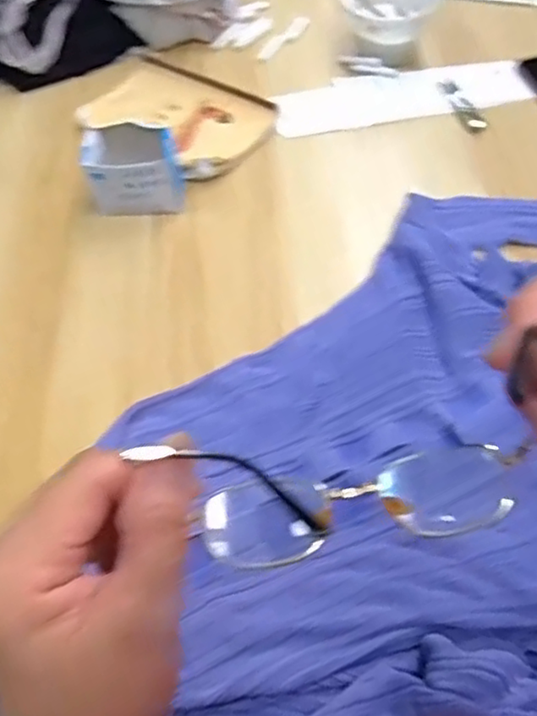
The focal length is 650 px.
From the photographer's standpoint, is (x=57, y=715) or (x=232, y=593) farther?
(x=232, y=593)

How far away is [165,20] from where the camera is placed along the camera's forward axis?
821 mm

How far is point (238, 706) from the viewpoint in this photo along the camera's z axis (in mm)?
452

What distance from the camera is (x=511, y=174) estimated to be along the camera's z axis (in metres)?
0.674

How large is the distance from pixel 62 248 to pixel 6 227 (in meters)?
0.061

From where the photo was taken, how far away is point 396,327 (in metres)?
0.566

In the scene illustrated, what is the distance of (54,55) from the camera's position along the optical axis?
2.713ft

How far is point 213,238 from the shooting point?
65.9 centimetres

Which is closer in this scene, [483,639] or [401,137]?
[483,639]

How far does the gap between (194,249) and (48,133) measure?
25.8cm

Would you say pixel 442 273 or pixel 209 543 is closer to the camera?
pixel 209 543

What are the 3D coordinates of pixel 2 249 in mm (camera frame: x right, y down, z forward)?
(-260, -108, 641)

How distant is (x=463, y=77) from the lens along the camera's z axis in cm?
76.4

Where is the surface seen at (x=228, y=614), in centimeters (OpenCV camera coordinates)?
(-2.7, 17.7, 46.8)

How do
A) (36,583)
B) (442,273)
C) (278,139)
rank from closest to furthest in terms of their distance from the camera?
(36,583) → (442,273) → (278,139)

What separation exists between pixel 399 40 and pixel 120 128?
1.178 feet

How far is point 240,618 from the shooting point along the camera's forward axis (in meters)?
0.467

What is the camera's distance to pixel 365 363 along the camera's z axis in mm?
557

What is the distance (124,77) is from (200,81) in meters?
0.100

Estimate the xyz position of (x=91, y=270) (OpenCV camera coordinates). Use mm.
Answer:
(-173, -88, 642)

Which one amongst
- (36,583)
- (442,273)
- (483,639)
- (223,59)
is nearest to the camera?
(36,583)

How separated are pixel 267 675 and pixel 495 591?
0.542 ft

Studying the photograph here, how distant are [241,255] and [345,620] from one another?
35.0 centimetres
